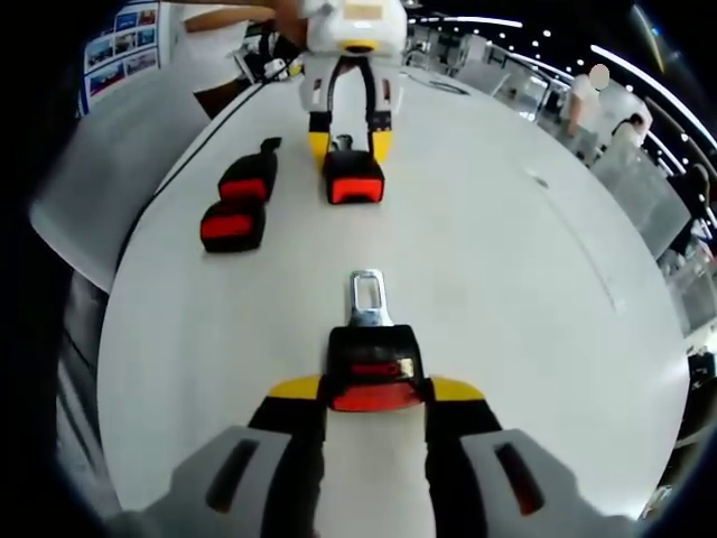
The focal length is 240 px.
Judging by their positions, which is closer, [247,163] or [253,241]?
[253,241]

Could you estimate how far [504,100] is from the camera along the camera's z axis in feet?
12.03

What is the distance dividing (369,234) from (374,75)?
155mm

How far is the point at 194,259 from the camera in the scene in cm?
16.4

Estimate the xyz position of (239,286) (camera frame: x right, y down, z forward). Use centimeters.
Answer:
(-9.2, 0.9, 15.6)

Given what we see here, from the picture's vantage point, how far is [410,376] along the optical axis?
107 millimetres

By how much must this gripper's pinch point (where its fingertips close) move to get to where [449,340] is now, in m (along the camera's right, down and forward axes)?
(0.053, -0.017, 0.025)

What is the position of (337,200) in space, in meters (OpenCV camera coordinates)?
(-0.024, -0.065, 0.200)

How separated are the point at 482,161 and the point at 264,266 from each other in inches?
13.30

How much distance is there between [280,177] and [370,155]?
0.10 m

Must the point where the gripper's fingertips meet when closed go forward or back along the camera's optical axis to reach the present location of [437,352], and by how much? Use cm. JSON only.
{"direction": "forward", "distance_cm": 1.9}

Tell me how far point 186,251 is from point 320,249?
126 millimetres

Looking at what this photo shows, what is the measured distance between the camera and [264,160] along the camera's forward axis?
0.648 ft

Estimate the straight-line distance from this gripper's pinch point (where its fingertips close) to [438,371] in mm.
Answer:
44

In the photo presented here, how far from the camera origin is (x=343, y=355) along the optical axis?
113 mm

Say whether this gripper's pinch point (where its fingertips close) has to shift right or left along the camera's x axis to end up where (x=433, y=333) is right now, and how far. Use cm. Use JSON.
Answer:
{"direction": "right", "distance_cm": 4.1}

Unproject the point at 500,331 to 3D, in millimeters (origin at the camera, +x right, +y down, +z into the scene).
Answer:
(102, 43, 156)

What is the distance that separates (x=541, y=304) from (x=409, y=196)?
16.7 centimetres

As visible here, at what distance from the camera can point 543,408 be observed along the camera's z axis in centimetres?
12.1

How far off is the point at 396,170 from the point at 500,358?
0.22 meters

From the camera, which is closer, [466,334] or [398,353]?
[398,353]

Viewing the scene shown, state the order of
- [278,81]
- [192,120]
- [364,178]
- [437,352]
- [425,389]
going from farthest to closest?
[278,81], [192,120], [364,178], [437,352], [425,389]

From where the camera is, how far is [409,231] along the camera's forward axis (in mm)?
201

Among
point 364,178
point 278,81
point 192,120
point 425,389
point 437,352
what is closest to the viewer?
point 425,389

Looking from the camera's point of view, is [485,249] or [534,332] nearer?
[534,332]

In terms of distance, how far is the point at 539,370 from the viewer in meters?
0.14

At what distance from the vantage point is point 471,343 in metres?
0.15
